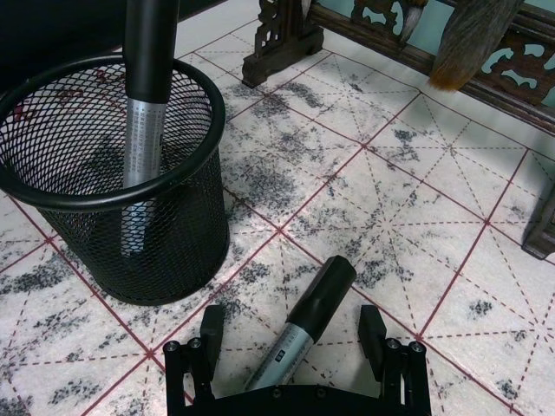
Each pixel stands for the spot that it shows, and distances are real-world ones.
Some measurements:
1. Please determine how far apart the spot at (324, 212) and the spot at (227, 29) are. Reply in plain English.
24.8 centimetres
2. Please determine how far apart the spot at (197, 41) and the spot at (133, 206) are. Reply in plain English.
28.2 centimetres
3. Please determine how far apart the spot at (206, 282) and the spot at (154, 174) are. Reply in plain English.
6.8 centimetres
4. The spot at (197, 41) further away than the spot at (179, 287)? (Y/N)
Y
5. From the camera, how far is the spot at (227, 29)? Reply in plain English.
It's 36.0 centimetres away.
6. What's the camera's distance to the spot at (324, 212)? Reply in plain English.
Maybe 22.6 centimetres.
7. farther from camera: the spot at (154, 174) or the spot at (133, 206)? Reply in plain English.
It's the spot at (154, 174).
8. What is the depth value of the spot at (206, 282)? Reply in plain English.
The depth is 19.3 centimetres.
